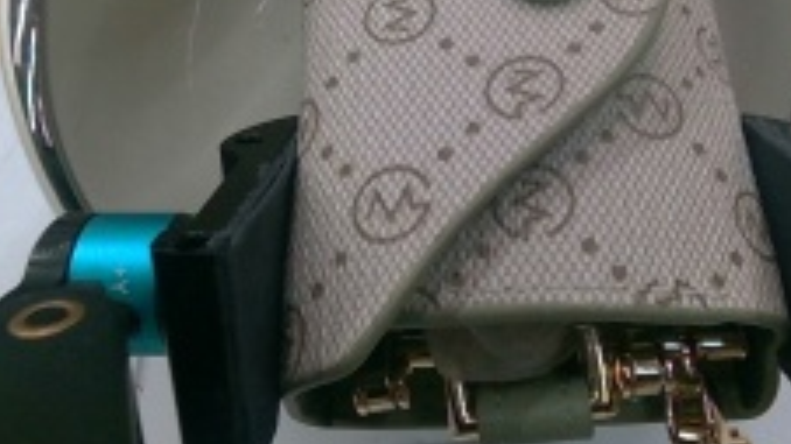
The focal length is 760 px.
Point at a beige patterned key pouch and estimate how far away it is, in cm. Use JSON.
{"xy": [533, 246], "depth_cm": 8.6}
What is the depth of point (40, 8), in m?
0.103
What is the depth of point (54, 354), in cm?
6.5
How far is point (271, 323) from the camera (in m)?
0.085
